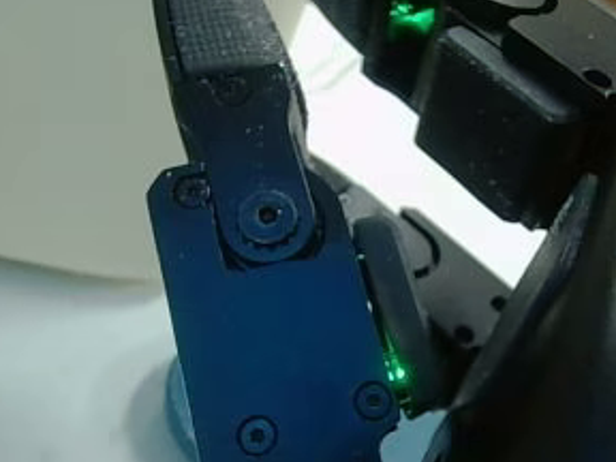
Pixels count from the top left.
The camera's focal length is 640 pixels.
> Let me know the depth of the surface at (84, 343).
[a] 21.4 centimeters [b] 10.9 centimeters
[a]
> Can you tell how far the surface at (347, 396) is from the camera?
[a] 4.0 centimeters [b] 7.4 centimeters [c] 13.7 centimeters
[b]
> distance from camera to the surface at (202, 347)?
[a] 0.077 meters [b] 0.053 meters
[a]
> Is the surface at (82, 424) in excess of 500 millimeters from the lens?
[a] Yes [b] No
[b]
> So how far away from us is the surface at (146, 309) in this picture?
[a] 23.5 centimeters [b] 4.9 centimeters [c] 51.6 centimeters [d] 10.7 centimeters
[a]
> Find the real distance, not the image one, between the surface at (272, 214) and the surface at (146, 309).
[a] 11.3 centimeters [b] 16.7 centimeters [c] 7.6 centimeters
[b]
